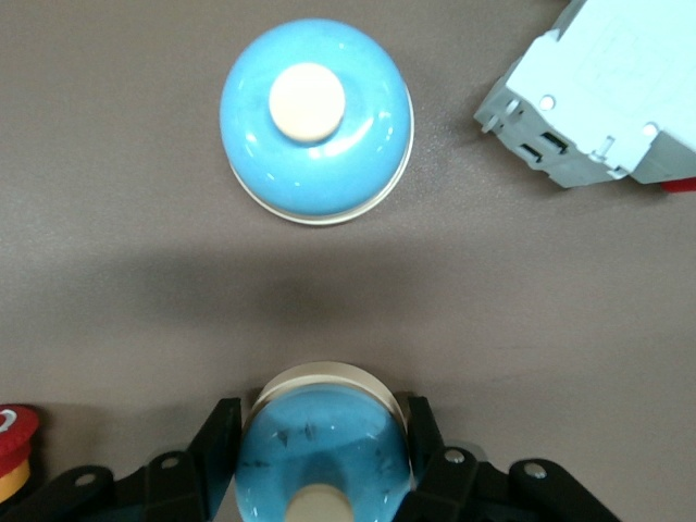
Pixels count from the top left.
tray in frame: No
the blue bell near (323, 462) to point (186, 433) straight line (mm): 64
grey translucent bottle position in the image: Grey translucent bottle not visible
